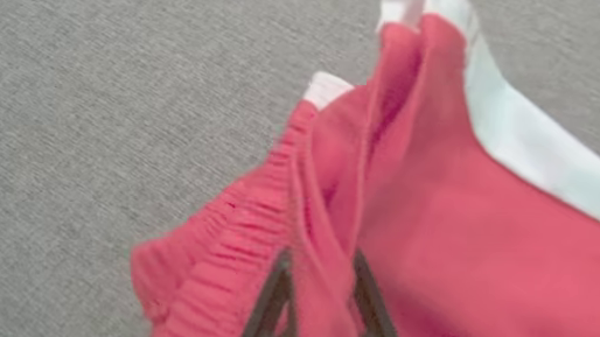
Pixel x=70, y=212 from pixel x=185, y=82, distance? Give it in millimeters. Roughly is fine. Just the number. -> 60
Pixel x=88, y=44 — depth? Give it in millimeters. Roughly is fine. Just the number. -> 218
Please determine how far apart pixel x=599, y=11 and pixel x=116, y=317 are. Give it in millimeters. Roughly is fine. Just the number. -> 212
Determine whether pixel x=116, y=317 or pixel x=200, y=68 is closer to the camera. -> pixel x=116, y=317
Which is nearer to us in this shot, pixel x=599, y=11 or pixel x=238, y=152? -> pixel x=238, y=152
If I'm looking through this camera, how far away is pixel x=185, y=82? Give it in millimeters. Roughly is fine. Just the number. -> 207
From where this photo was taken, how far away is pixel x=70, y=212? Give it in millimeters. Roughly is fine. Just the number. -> 184
